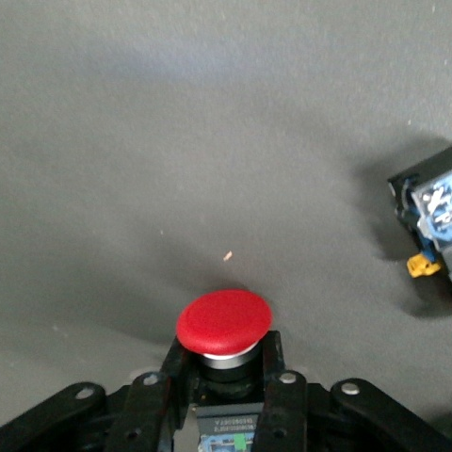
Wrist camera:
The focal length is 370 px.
**teleop here, will the red button at pixel (223,322) fit between the pads at 0.02 m open?**
no

